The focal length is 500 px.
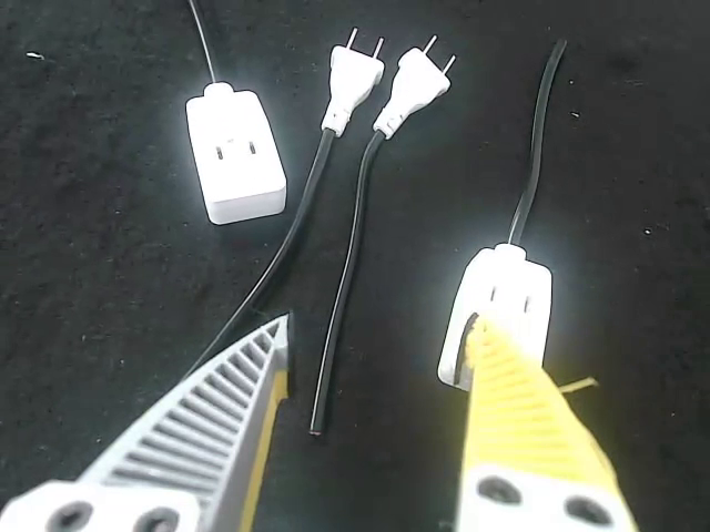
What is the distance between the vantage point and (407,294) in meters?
0.199

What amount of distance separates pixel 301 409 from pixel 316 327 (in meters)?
0.030

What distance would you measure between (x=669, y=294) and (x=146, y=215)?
21.8 centimetres

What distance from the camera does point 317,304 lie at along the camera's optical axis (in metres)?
0.192

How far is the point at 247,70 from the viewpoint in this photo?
239mm

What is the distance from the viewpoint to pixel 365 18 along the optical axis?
26.2 cm

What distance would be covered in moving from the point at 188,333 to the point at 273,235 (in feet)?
0.163

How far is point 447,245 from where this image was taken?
0.694ft

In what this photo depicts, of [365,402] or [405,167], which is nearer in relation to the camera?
[365,402]

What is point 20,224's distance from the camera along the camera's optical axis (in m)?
0.198

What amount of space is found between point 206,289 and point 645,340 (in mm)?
173

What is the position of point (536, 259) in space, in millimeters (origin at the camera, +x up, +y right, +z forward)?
(0, 82, 213)

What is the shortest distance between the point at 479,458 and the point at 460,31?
24.9 centimetres

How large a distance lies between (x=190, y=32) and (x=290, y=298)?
156 mm

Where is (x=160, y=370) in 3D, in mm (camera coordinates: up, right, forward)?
(-38, -63, 175)

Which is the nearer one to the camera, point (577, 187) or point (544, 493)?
point (544, 493)

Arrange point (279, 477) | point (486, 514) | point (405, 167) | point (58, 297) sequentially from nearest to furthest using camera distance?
1. point (486, 514)
2. point (279, 477)
3. point (58, 297)
4. point (405, 167)

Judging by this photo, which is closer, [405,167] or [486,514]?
[486,514]

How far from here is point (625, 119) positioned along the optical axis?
0.260 metres

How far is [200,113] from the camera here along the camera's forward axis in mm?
183

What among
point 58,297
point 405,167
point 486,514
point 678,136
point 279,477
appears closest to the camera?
point 486,514

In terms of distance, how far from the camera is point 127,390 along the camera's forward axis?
17.1cm

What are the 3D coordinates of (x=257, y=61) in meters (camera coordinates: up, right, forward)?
(0.095, -0.040, 0.242)
